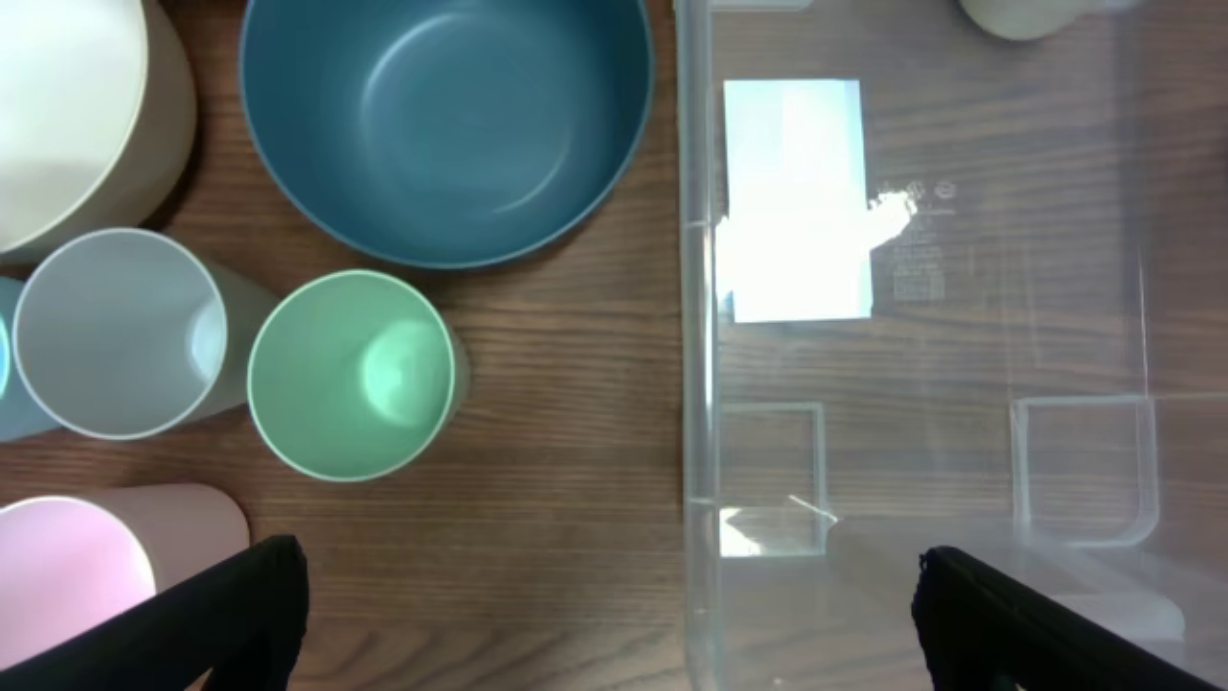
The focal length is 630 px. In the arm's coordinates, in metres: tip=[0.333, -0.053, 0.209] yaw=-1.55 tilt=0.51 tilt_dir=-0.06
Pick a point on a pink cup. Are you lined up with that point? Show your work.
Pink cup: pixel (100, 548)
Spot straight below the gripper: (596, 438)
Error right in the picture ≈ -0.222 m
Error up in the picture ≈ -0.048 m
Picture right, in the arm's axes = (cos(yaw), sin(yaw)) = (cos(-1.55), sin(-1.55)) = (0.021, -1.000)
Picture up, in the arm's axes = (-sin(yaw), cos(yaw)) = (1.000, 0.021)
Move = error right × picture right + error up × picture up = -0.222 × (0.021, -1.000) + (-0.048) × (1.000, 0.021) = (-0.053, 0.221) m
Target = tip + move = (0.333, -0.053) + (-0.053, 0.221) = (0.280, 0.168) m
Distance to move = √((-0.053)² + 0.221²) = 0.227 m
Lined up (within 0.02 m)? 0.227 ≥ 0.02, so no
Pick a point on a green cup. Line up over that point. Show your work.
Green cup: pixel (359, 363)
Spot straight below the gripper: (596, 438)
Error right in the picture ≈ -0.116 m
Error up in the picture ≈ 0.035 m
Picture right, in the arm's axes = (cos(yaw), sin(yaw)) = (cos(-1.55), sin(-1.55)) = (0.021, -1.000)
Picture up, in the arm's axes = (-sin(yaw), cos(yaw)) = (1.000, 0.021)
Move = error right × picture right + error up × picture up = -0.116 × (0.021, -1.000) + 0.035 × (1.000, 0.021) = (0.033, 0.117) m
Target = tip + move = (0.333, -0.053) + (0.033, 0.117) = (0.366, 0.064) m
Distance to move = √(0.033² + 0.117²) = 0.122 m
Already lined up (within 0.02 m)? 0.122 ≥ 0.02, so no
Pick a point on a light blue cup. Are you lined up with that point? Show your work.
Light blue cup: pixel (23, 419)
Spot straight below the gripper: (596, 438)
Error right in the picture ≈ -0.223 m
Error up in the picture ≈ 0.012 m
Picture right, in the arm's axes = (cos(yaw), sin(yaw)) = (cos(-1.55), sin(-1.55)) = (0.021, -1.000)
Picture up, in the arm's axes = (-sin(yaw), cos(yaw)) = (1.000, 0.021)
Move = error right × picture right + error up × picture up = -0.223 × (0.021, -1.000) + 0.012 × (1.000, 0.021) = (0.007, 0.223) m
Target = tip + move = (0.333, -0.053) + (0.007, 0.223) = (0.340, 0.170) m
Distance to move = √(0.007² + 0.223²) = 0.223 m
Lined up (within 0.02 m)? 0.223 ≥ 0.02, so no
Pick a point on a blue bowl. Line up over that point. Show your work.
Blue bowl: pixel (449, 112)
Spot straight below the gripper: (596, 438)
Error right in the picture ≈ -0.077 m
Error up in the picture ≈ 0.164 m
Picture right, in the arm's axes = (cos(yaw), sin(yaw)) = (cos(-1.55), sin(-1.55)) = (0.021, -1.000)
Picture up, in the arm's axes = (-sin(yaw), cos(yaw)) = (1.000, 0.021)
Move = error right × picture right + error up × picture up = -0.077 × (0.021, -1.000) + 0.164 × (1.000, 0.021) = (0.162, 0.080) m
Target = tip + move = (0.333, -0.053) + (0.162, 0.080) = (0.495, 0.027) m
Distance to move = √(0.162² + 0.080²) = 0.181 m
Already lined up (within 0.02 m)? 0.181 ≥ 0.02, so no
